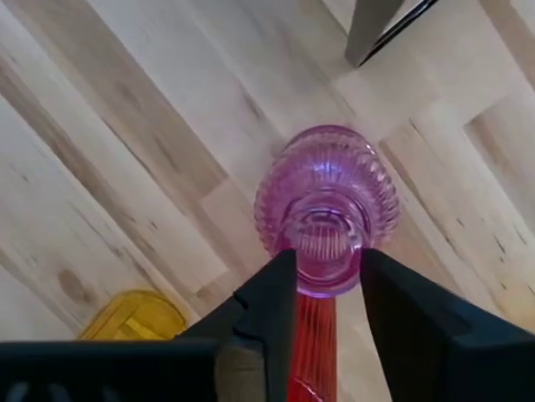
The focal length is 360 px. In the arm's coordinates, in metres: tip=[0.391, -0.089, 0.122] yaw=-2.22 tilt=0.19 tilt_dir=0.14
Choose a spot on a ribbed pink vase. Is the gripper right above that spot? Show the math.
Ribbed pink vase: pixel (327, 210)
Where the gripper would land: (339, 248)
Gap right in the image ≈ -0.005 m
Gap up in the image ≈ 0.011 m
Image right, in the arm's axes = (cos(yaw), sin(yaw)) = (cos(-2.22), sin(-2.22)) = (-0.605, -0.797)
Image up, in the arm's axes = (-sin(yaw), cos(yaw)) = (0.797, -0.605)
Move = gap right * image right + gap up * image up = -0.005 * (-0.605, -0.797) + 0.011 * (0.797, -0.605) = (0.012, -0.003) m
Goal = tip + move = (0.391, -0.089) + (0.012, -0.003) = (0.403, -0.092) m
Distance to move = sqrt(0.012^2 + (-0.003)^2) = 0.012 m
Lined up (within 0.02 m)? 0.012 < 0.02, so yes
